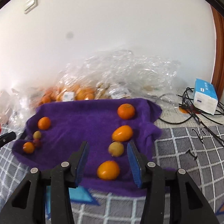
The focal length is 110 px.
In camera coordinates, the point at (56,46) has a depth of 33.2 centimeters.
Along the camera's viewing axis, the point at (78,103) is 29.3 centimeters out.
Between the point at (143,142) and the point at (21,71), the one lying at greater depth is the point at (21,71).
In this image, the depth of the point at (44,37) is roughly 30.2 centimeters.
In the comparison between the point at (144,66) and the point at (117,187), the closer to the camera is the point at (117,187).
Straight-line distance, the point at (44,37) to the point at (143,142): 52.1 centimeters.
